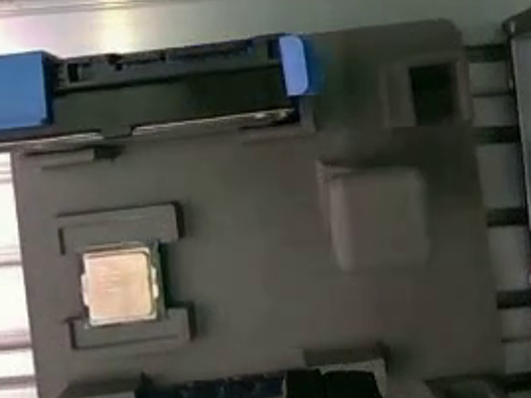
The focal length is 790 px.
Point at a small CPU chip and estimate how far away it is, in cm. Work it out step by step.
Position in the image: (117, 274)
Edge pixels: (81, 288), (158, 281)
Apparent size = √((158 − 81)² + (288 − 281)²) = 77 px
Physical size ≈ 3.5 cm
Depth = focal length × physical size ÷ apparent size = 790 × 3.5 ÷ 77 = 35.9 cm
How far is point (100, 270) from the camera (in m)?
0.35
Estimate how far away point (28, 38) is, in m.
0.38
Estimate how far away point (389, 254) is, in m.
0.23
